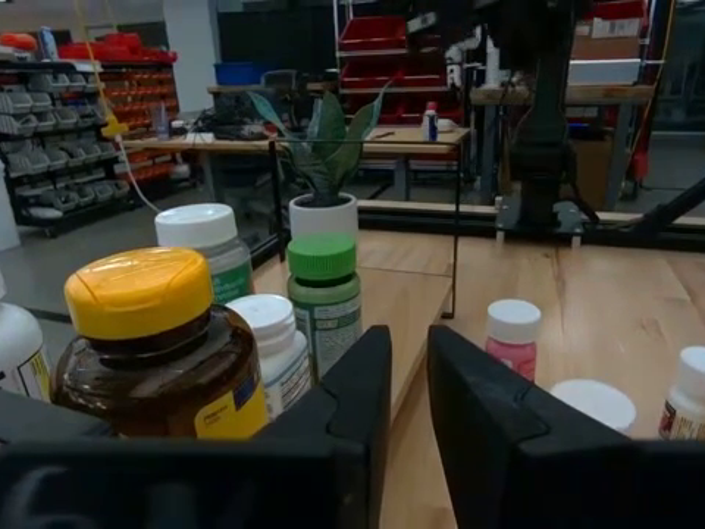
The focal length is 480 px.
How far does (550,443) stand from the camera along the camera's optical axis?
57mm

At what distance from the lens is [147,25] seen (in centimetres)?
454.8

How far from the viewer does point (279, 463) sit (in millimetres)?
35

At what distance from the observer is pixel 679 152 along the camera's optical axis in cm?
413.8

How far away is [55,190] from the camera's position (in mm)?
3745

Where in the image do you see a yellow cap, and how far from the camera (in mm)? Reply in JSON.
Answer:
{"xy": [141, 299], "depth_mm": 154}

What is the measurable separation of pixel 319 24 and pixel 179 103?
5.151 ft

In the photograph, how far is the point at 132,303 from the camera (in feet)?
0.501

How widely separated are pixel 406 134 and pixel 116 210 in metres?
2.911

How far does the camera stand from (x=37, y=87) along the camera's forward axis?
3.727 meters

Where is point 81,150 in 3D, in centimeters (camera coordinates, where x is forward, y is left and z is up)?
(398.9, 222.1, 93.5)

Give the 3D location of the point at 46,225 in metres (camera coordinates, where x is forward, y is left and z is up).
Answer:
(3.674, 2.310, 0.294)

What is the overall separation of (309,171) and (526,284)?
33.6 centimetres

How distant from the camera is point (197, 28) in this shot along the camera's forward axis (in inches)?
181.69

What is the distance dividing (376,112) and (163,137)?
2.420 metres

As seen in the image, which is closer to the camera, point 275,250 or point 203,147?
point 275,250

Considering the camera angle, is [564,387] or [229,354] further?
[564,387]

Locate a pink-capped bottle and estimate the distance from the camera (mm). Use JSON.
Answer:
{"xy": [511, 337], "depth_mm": 338}

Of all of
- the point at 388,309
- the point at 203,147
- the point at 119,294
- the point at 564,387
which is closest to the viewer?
the point at 119,294
